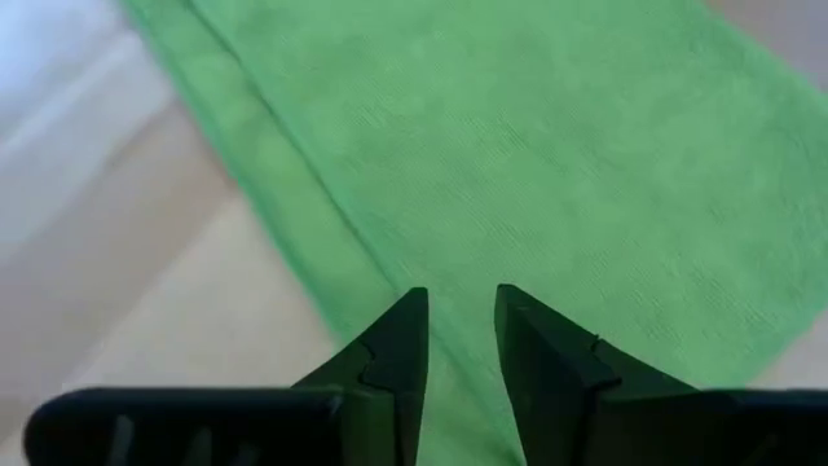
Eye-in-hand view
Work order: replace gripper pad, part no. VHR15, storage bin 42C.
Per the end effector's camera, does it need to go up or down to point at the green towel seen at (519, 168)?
up

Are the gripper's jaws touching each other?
No, they're apart

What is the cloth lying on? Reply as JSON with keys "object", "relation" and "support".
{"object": "cloth", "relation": "on", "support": "pale surface"}

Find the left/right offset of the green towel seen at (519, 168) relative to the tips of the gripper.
29mm to the right

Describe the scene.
A green cloth lies on a pale, light-coloured surface, seen from close above. The two dark jaws of a gripper reach in from the bottom edge of the photo. The cloth has a visible line running along one side.

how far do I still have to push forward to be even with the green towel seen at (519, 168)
approximately 63mm

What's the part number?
VHR15

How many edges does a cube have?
12 edges

